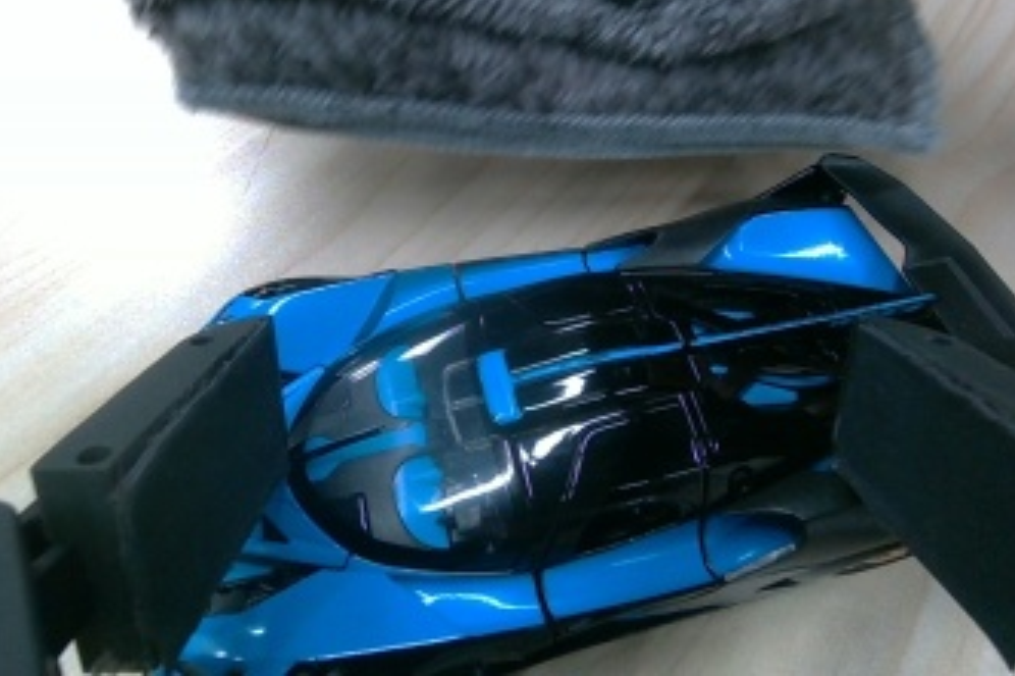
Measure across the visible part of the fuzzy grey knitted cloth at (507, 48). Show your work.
Real size ≈ 14.6 cm
Edges: (166, 48), (927, 48)
Size in the image = 927 − 166 = 761 px
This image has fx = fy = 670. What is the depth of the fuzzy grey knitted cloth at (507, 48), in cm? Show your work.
Distance from the camera = focal length × real size ÷ size in the image = 670 × 14.6 ÷ 761 = 12.9 cm
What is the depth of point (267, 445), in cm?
8.5
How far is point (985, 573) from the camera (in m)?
0.066
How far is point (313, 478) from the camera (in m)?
0.096
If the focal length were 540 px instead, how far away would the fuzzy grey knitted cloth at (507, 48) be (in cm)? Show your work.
Distance from the camera = focal length × real size ÷ size in the image = 540 × 14.6 ÷ 761 = 10.4 cm
